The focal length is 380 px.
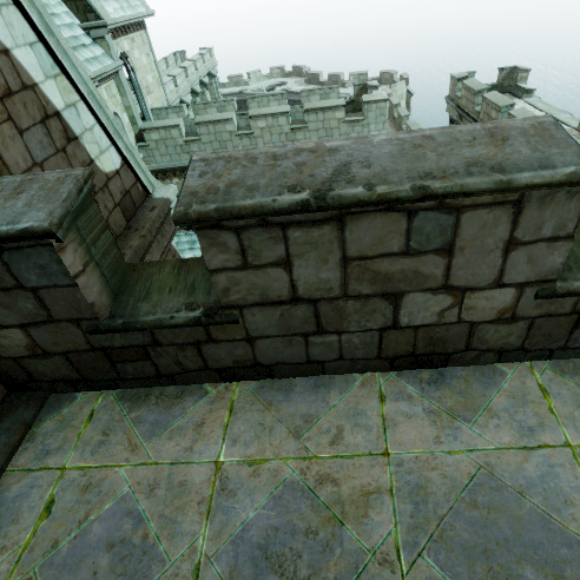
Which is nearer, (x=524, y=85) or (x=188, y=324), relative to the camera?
(x=188, y=324)

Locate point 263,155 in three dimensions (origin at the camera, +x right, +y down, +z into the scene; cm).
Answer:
(-17, -90, 250)

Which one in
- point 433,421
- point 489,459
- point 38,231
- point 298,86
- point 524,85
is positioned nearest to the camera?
point 38,231

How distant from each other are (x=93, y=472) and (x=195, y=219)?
203 cm

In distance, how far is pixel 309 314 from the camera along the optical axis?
2.73 m

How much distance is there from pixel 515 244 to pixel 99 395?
3.45 metres

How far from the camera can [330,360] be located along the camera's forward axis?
3.05m

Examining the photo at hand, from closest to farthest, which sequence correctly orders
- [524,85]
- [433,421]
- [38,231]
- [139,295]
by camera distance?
[38,231] < [433,421] < [139,295] < [524,85]

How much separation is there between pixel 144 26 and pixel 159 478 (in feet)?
87.5

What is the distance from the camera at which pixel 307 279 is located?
2526 mm

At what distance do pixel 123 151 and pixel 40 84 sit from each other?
1.48m

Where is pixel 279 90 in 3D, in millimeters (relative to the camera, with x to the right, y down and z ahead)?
(-1215, -26181, 49225)

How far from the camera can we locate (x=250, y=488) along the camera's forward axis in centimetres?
255

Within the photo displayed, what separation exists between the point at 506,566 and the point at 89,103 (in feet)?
20.0

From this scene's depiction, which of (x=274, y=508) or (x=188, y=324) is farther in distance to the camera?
(x=188, y=324)

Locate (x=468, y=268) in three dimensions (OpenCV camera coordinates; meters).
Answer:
(1.17, -0.14, 2.43)

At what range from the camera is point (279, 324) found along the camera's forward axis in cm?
280

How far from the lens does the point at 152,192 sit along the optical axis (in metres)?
6.53

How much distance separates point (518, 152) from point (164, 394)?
3138 mm

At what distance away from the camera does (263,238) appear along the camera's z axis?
233 centimetres

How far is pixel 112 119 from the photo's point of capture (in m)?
5.30

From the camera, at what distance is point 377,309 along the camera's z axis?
2685 mm

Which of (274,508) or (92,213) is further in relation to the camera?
(92,213)
